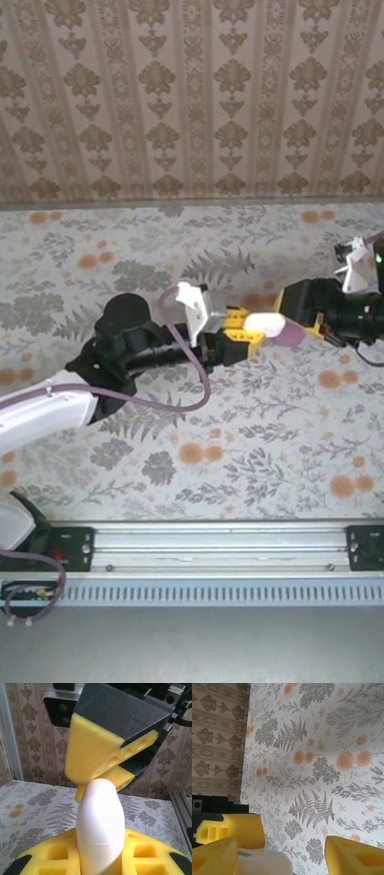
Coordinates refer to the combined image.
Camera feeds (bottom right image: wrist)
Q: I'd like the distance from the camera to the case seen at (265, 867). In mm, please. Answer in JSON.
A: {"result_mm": 91}
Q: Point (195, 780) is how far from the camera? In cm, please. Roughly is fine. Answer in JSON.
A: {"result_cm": 71}
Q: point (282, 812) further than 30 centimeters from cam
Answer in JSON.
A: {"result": true}
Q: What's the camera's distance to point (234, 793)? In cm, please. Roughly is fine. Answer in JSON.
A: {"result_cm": 82}
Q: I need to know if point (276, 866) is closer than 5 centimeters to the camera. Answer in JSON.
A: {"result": false}
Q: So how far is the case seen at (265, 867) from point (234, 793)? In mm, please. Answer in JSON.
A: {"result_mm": 772}
